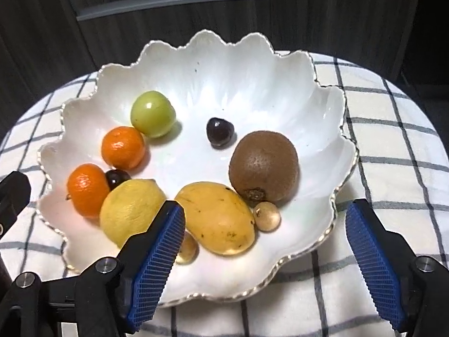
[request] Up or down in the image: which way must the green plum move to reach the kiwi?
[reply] Down
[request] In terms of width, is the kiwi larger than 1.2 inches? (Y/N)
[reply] Y
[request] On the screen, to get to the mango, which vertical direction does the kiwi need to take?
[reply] Down
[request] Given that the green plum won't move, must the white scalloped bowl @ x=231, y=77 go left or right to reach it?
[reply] Left
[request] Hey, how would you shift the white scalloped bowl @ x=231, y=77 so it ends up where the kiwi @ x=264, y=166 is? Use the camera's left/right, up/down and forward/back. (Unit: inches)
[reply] Right 1.5 inches, down 3.4 inches and back 4.4 inches
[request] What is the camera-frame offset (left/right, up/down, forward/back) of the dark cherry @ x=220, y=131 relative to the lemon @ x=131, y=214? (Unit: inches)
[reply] Right 2.2 inches, up 2.4 inches and forward 3.5 inches
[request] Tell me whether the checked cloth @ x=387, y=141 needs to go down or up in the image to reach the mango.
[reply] Down
